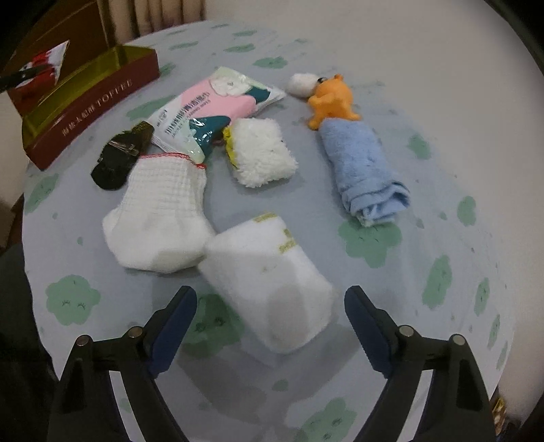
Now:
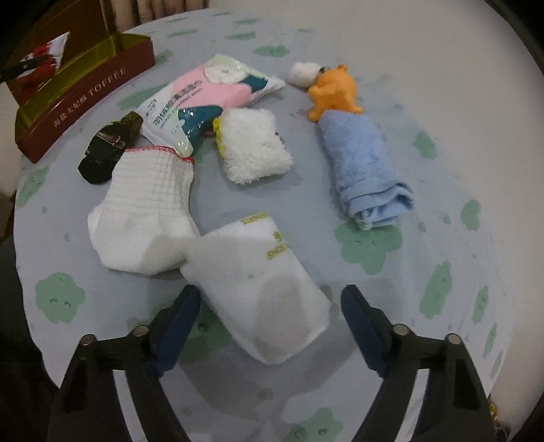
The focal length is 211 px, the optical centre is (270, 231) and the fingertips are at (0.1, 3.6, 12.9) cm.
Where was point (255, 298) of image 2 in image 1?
[267, 291]
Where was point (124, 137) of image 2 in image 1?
[137, 145]
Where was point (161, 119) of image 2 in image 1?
[173, 128]
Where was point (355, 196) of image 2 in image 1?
[356, 195]
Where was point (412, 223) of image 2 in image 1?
[410, 220]
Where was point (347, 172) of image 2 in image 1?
[347, 174]
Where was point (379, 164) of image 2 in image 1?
[377, 165]
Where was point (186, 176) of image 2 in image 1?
[200, 180]
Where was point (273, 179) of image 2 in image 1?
[280, 183]
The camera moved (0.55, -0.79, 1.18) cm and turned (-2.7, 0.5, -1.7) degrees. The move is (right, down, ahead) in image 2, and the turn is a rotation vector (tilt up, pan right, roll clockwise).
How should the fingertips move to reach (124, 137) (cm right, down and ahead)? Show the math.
Match in image 1: (137, 145)
Lens distortion: too large to triangulate
Depth ~ 13.6 cm
Right of the camera ~ -12.7 cm
Down from the camera ~ -8.1 cm
From the fingertips = (right, down, depth) - fingertips = (-12.7, -8.1, 13.6) - (0.1, 3.6, 12.9) = (-12.8, -11.7, 0.7) cm
Between the fingers? no
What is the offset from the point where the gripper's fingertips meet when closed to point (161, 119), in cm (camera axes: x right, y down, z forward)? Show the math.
Match in image 1: (173, 128)
Lens distortion: too large to triangulate
Depth ~ 14.1 cm
Right of the camera ~ -9.2 cm
Down from the camera ~ -9.4 cm
From the fingertips = (right, down, depth) - fingertips = (-9.2, -9.4, 14.1) - (0.1, 3.6, 12.9) = (-9.3, -13.0, 1.2) cm
Between the fingers? no
